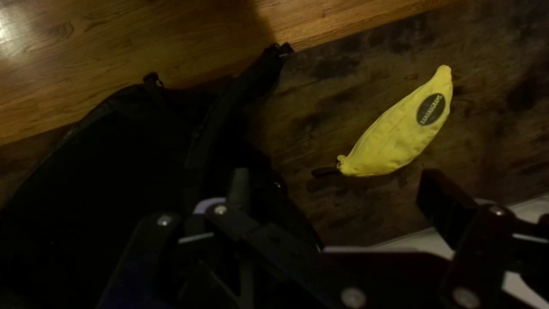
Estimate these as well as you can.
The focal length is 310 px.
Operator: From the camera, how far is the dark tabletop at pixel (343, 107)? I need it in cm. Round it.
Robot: 49 cm
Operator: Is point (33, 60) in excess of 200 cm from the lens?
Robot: No
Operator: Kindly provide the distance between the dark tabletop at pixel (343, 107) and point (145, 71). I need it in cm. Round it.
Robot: 96 cm
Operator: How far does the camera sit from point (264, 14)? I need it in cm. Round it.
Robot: 117 cm
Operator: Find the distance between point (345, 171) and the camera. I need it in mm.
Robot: 477 mm
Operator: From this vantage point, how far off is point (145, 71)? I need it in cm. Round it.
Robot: 120 cm
